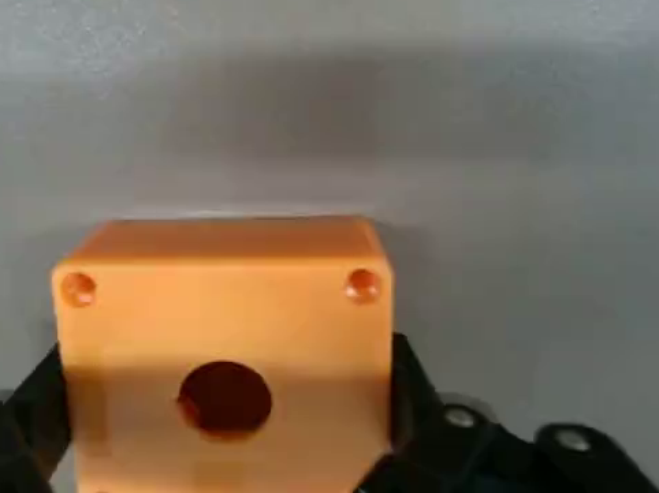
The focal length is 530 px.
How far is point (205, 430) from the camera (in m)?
0.12
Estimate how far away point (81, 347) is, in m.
0.12
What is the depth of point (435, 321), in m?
0.15
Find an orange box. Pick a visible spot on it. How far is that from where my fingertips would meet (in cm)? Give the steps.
Where the fingertips would meet: at (239, 344), depth ≈ 15.6 cm
Orange box: at (224, 343), depth ≈ 11.8 cm
Ahead = object depth - fingertip depth = 11.8 - 15.6 = -3.8 cm
Right of the fingertips ≈ -0.1 cm
Down from the fingertips ≈ -1.3 cm
Straight-line distance = sqrt(ahead^2 + right^2 + down^2) = sqrt((-3.8)^2 + (-0.1)^2 + (-1.3)^2) = 4.0 cm
